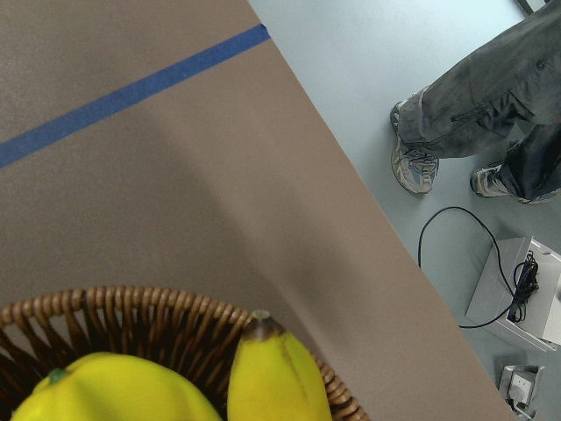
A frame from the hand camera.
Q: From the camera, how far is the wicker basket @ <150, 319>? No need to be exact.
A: 169 millimetres
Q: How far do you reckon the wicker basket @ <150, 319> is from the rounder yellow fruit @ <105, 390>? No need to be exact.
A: 45 millimetres
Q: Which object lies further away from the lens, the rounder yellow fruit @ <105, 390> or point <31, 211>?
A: Point <31, 211>
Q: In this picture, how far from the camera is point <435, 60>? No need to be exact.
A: 1305 millimetres
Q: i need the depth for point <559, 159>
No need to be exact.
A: 1027 millimetres
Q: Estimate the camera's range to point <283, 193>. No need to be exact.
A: 216 millimetres
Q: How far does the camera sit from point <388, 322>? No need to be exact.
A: 219 millimetres
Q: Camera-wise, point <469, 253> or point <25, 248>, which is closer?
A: Point <25, 248>
